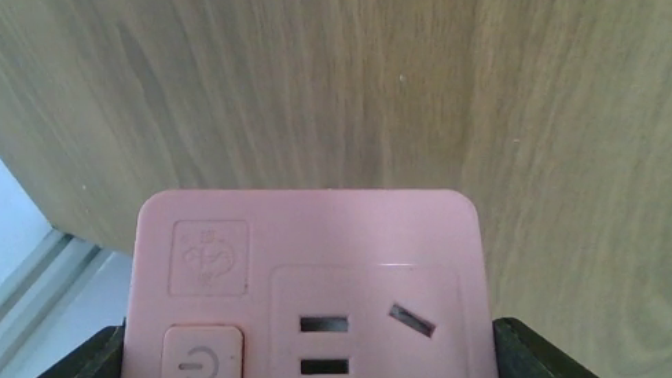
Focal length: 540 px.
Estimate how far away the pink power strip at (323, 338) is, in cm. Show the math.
Real span: about 5.8 cm
Endpoints: (125, 338), (492, 338)
Apparent span = 492 - 125 = 367 px
Depth = focal length * real span / apparent span = 540 * 5.8 / 367 = 8.5 cm
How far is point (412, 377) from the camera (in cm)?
8.3
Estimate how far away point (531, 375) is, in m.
0.076
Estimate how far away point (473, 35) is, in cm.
11.0
